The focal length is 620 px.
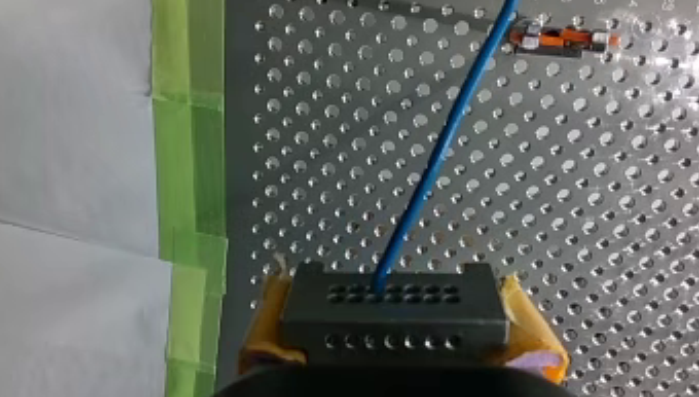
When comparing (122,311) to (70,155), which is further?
(122,311)

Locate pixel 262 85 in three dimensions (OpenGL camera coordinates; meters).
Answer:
(-0.058, 0.076, -0.420)

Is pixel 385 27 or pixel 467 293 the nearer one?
pixel 467 293

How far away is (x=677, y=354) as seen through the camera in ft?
1.379

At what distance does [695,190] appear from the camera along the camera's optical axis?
15.30 inches

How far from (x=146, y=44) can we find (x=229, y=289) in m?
0.181

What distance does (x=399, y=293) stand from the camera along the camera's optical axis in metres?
0.121

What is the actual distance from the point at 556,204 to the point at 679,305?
111 mm

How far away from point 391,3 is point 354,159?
104mm

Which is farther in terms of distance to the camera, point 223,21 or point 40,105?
point 40,105

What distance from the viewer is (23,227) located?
48.9 centimetres

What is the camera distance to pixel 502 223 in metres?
0.417

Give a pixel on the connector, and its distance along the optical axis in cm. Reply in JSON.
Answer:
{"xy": [395, 303], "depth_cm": 11.8}

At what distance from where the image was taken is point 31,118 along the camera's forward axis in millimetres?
460

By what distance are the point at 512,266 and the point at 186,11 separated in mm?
278

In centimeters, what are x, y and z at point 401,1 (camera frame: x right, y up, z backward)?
(3.3, 12.4, -39.0)

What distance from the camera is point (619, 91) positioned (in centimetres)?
38.1

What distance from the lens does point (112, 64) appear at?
43.7 centimetres
